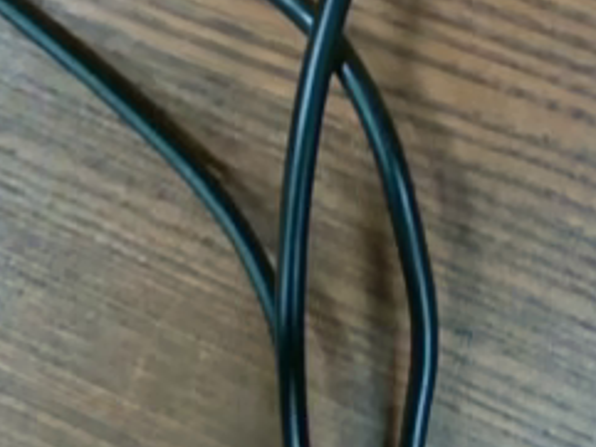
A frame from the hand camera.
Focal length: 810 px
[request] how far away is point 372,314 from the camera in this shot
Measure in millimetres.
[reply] 114 mm
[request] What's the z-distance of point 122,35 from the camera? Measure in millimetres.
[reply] 106 mm
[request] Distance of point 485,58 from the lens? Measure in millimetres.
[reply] 104 mm
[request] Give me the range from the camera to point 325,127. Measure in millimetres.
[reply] 107 mm
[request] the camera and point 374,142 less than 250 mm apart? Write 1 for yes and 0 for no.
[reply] 1
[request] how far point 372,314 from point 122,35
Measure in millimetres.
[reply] 51 mm
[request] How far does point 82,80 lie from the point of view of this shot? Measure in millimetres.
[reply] 106 mm
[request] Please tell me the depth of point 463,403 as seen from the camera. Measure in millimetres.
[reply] 117 mm
